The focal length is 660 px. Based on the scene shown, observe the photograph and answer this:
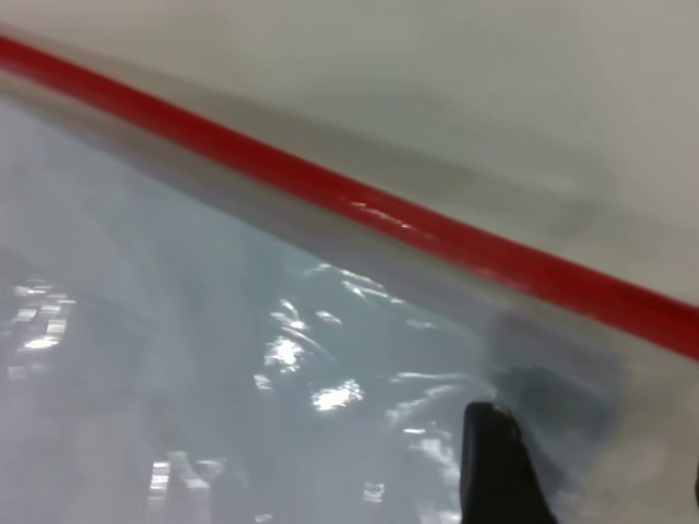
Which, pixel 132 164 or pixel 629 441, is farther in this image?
pixel 132 164

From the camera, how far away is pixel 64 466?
7.23 inches

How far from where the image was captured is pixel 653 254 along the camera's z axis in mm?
158

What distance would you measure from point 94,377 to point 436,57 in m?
0.128

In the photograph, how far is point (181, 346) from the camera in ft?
0.591

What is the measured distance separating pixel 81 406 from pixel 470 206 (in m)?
0.119

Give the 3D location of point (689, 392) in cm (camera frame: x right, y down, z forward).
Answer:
(7.7, 2.8, 15.0)

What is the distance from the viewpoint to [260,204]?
180 millimetres

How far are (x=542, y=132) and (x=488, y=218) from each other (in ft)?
0.085

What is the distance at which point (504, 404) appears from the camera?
0.158 meters

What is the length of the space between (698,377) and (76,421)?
0.157 m

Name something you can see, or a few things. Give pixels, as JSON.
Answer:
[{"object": "zipper", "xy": [327, 190]}]

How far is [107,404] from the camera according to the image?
18.3 cm

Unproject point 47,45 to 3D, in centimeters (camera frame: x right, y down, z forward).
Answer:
(-9.1, -6.8, 20.6)

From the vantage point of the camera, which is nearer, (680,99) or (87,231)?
(680,99)

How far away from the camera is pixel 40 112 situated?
202 millimetres

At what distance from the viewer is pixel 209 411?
17.6 centimetres
